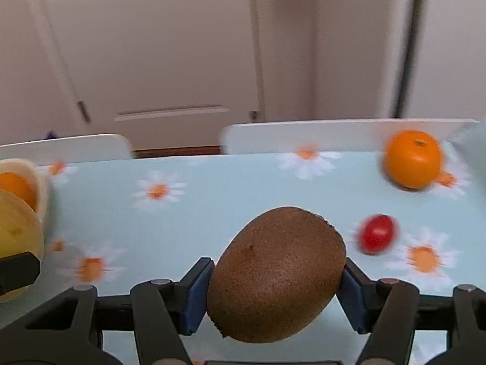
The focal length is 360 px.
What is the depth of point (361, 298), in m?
0.100
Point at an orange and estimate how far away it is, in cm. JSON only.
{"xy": [413, 153], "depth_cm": 31.0}
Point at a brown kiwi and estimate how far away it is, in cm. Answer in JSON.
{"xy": [279, 273], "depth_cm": 11.3}
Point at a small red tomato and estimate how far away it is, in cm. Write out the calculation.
Location: (376, 234)
Opposite edges: (367, 254), (386, 215)
Size in the image = √((386 - 367)² + (254 - 215)²) = 43 px
True size ≈ 3.4 cm
Depth = focal length · true size / size in the image = 360 · 3.4 / 43 = 28.5 cm
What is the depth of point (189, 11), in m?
1.086
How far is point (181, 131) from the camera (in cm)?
147.7
